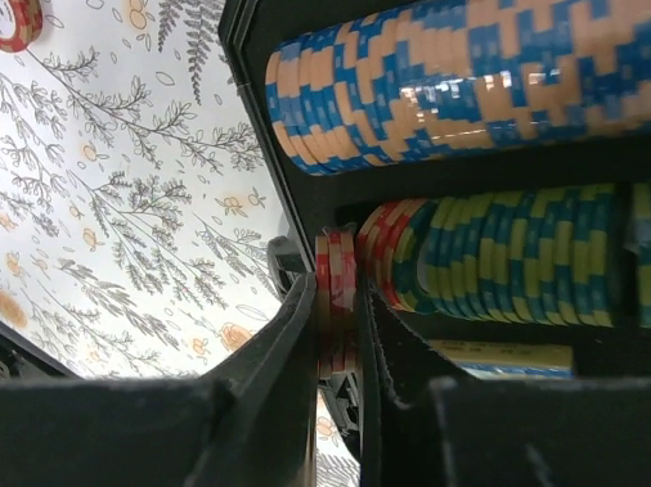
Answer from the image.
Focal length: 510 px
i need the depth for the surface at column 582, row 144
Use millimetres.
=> 115 mm.
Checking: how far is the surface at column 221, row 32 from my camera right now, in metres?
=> 0.146 m.
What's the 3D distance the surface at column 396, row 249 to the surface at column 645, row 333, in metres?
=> 0.070 m.
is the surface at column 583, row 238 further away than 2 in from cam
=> Yes.
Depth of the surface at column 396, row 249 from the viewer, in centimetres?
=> 14.1 cm.
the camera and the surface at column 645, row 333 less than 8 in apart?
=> Yes.
